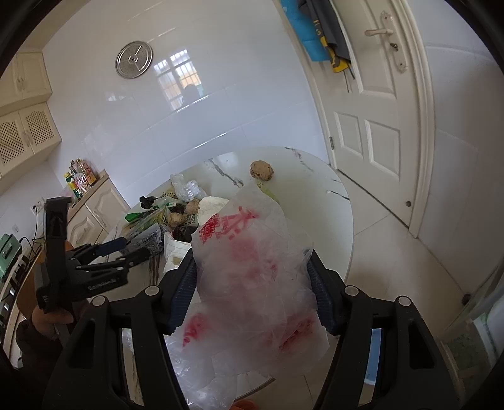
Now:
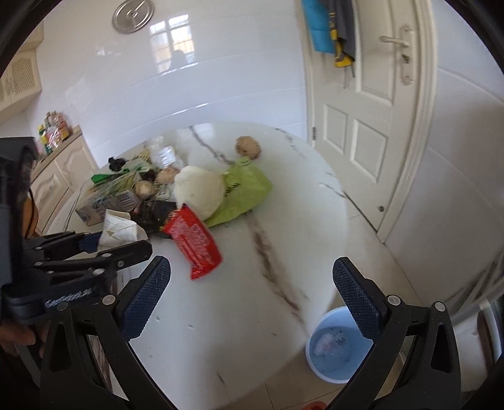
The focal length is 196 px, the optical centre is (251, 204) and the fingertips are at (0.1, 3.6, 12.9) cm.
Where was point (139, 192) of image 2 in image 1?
[171, 221]
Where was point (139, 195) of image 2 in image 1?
[171, 225]
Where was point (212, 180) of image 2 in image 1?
[229, 205]
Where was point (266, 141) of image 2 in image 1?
[277, 161]
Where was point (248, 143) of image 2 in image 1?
[260, 167]
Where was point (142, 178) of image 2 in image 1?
[172, 211]
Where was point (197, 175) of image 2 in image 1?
[215, 204]
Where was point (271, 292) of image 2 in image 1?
[289, 296]
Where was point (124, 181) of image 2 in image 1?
[156, 216]
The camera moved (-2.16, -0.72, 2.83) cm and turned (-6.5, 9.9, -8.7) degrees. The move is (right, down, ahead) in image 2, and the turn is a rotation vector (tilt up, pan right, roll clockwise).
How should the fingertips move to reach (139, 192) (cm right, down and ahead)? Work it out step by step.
Same point in image 1: (171, 221)
Lens distortion: too large to triangulate
Estimated depth ≈ 21.7 cm
Right of the camera ≈ -14.1 cm
Down from the camera ≈ -1.5 cm
From the fingertips = (right, down, depth) − fingertips = (-14.1, -1.5, 21.7) − (0.1, 3.6, 12.9) = (-14.2, -5.1, 8.8) cm
If I closed now, would that point be between the fingertips? no
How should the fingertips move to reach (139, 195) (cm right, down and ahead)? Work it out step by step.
Same point in image 1: (171, 225)
Lens distortion: too large to triangulate
Estimated depth ≈ 21.8 cm
Right of the camera ≈ -14.2 cm
Down from the camera ≈ -1.1 cm
From the fingertips = (right, down, depth) − fingertips = (-14.2, -1.1, 21.8) − (0.1, 3.6, 12.9) = (-14.3, -4.7, 8.9) cm
If I closed now, would that point be between the fingertips? no
